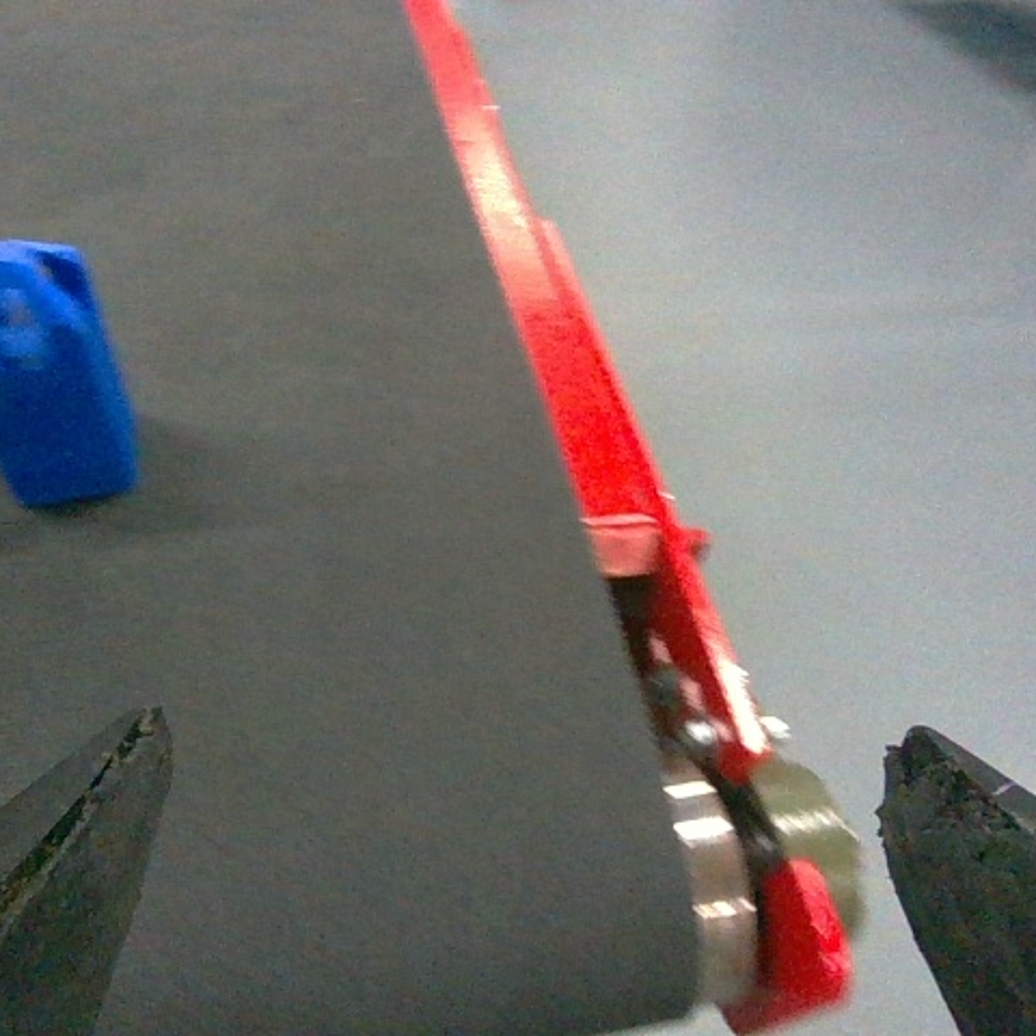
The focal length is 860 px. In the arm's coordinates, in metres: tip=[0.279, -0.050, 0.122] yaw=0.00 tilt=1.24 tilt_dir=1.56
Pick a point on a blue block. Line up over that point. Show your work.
Blue block: at (20, 333)
Where the gripper would land: (446, 1028)
Error right in the picture ≈ -0.148 m
Error up in the picture ≈ 0.183 m
Picture right, in the arm's axes = (cos(yaw), sin(yaw)) = (cos(0.00), sin(0.00)) = (1.000, 0.000)
Picture up, in the arm's axes = (-sin(yaw), cos(yaw)) = (0.000, 1.000)
Move = error right × picture right + error up × picture up = -0.148 × (1.000, 0.000) + 0.183 × (0.000, 1.000) = (-0.148, 0.183) m
Target = tip + move = (0.279, -0.050) + (-0.148, 0.183) = (0.131, 0.133) m
Distance to move = √((-0.148)² + 0.183²) = 0.235 m
Lined up already (within 0.02 m)? 0.235 ≥ 0.02, so no
